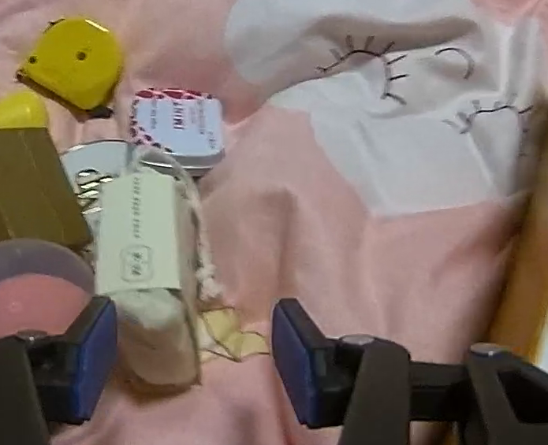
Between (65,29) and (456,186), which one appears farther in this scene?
(65,29)

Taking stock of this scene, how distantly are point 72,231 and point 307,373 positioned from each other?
15.9 cm

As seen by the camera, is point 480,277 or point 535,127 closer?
point 480,277

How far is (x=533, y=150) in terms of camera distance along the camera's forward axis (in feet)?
0.975

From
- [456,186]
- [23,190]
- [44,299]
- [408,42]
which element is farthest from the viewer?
[408,42]

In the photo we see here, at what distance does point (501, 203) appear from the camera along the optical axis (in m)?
0.274

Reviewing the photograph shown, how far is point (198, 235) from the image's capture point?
0.257 meters

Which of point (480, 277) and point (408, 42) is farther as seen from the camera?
point (408, 42)

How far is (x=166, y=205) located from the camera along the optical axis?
8.41 inches

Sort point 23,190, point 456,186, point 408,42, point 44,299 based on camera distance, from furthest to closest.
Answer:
point 408,42
point 456,186
point 23,190
point 44,299

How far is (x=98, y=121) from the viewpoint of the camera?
33.0cm

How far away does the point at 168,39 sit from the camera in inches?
12.81

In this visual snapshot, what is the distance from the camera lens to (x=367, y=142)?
0.959 ft

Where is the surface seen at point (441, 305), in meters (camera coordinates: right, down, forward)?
(0.066, 0.033, 0.227)

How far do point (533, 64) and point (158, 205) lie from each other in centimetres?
23.6

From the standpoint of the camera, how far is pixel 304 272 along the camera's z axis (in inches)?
9.15

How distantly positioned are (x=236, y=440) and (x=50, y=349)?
0.433 ft

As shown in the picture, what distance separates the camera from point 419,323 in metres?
0.221

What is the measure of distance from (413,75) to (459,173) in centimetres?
6.4

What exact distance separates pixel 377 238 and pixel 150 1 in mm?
208

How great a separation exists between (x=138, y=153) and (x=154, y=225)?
0.088 metres

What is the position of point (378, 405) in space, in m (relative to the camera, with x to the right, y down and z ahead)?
(0.015, 0.026, 0.080)

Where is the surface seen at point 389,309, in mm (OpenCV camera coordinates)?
(45, 34, 226)
